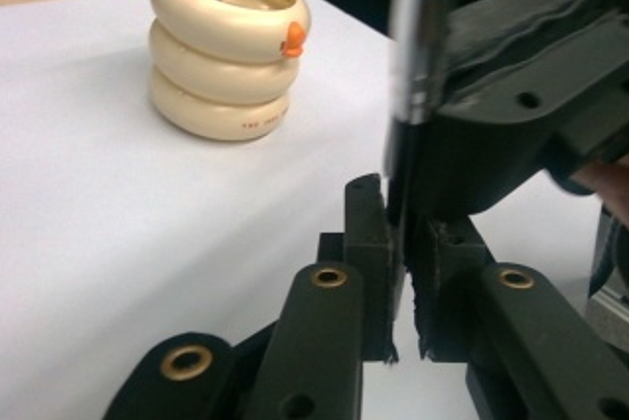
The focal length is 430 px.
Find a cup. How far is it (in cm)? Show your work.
Location: (225, 42)
Endpoints: (150, 47), (300, 47)
Span in the image = 300 - 150 = 150 px
Physical span ~ 9.4 cm
Distance = focal length * physical span / span in the image = 430 * 9.4 / 150 = 26.9 cm
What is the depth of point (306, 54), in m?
0.441
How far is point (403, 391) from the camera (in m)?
0.224
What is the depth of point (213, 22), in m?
0.244
